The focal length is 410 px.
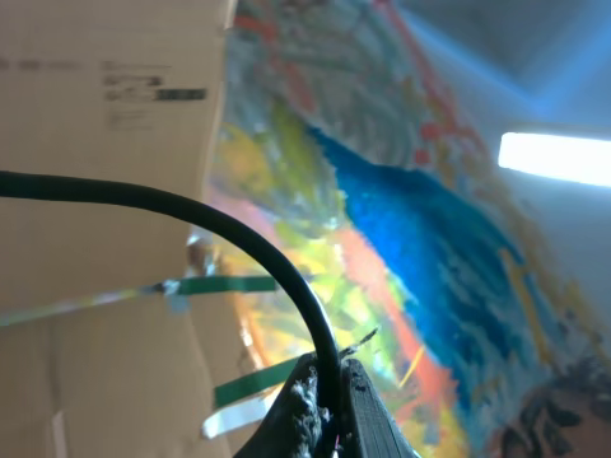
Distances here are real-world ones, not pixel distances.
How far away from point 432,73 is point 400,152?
0.525 metres

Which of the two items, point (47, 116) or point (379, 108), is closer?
point (47, 116)

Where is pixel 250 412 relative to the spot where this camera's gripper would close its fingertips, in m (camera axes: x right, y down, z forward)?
(-0.133, 0.394, 0.874)

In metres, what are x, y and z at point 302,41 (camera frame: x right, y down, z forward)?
(-0.010, -0.747, 1.647)

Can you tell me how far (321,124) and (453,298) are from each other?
74.1cm

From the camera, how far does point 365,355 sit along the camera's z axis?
1105mm

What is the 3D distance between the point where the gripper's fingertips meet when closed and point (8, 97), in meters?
0.540

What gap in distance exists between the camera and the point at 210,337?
1.029m

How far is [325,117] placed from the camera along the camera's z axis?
1480 mm

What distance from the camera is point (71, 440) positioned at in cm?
85.9

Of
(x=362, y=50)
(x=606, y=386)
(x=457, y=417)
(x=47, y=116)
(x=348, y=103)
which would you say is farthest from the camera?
(x=362, y=50)

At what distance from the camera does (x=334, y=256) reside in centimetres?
122.6

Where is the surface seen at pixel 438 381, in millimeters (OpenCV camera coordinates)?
(368, 419, 1112)

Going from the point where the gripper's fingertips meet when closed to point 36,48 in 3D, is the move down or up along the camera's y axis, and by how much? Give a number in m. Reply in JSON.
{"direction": "up", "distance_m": 0.220}

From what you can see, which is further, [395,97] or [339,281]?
[395,97]

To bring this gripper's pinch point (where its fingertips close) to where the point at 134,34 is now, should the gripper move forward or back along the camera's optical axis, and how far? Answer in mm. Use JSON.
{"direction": "forward", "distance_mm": 370}

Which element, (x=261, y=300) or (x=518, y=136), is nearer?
(x=261, y=300)

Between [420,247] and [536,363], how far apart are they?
485mm

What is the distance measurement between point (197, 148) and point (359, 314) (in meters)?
0.698

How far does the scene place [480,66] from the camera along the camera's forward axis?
181.6 centimetres

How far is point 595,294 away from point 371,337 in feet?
2.515

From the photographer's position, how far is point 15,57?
0.445m

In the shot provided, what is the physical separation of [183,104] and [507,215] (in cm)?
125.3

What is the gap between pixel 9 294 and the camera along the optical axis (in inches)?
32.87

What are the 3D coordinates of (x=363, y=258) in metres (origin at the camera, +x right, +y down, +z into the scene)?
(0.177, 0.090, 1.244)

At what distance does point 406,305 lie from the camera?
1.200 metres

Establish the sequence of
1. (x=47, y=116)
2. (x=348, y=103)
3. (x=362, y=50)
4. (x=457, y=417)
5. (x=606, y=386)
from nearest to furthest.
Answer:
1. (x=47, y=116)
2. (x=457, y=417)
3. (x=606, y=386)
4. (x=348, y=103)
5. (x=362, y=50)
